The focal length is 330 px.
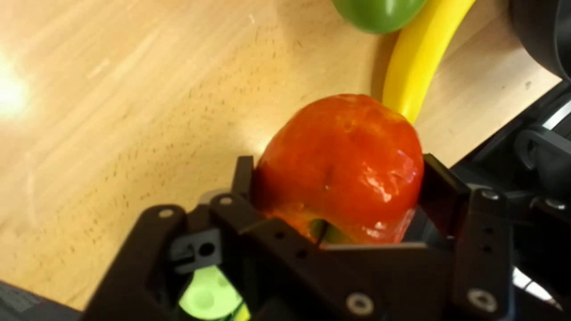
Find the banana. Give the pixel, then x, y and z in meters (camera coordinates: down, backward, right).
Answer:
(419,58), at (-0.075, -0.237, 0.097)

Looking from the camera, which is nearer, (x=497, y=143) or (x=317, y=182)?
(x=317, y=182)

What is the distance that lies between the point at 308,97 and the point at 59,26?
0.17m

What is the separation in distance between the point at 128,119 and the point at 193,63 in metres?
0.06

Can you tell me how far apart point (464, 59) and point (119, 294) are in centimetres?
32.8

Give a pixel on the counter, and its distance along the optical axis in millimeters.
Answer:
(111, 133), 242 millimeters

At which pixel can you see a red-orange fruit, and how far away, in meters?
(339,155), 0.126 meters

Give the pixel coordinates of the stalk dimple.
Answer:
(331,232)

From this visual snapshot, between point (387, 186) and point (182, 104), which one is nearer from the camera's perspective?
point (387, 186)

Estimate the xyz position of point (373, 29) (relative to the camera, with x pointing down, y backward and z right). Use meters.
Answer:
(-0.081, -0.200, 0.053)

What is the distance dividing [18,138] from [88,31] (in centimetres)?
9.1

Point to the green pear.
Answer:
(379, 13)

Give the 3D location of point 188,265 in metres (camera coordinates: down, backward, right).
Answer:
(0.033, -0.104, -0.031)

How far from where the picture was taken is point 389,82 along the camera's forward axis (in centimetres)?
25.6

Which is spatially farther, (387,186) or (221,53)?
(221,53)

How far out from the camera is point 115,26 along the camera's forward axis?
0.21m

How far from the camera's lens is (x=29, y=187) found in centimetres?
24.4

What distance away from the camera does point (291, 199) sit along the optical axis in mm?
132

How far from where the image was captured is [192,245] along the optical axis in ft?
0.34

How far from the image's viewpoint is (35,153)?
235 millimetres

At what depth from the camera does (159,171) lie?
265mm

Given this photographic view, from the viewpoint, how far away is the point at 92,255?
0.28 meters
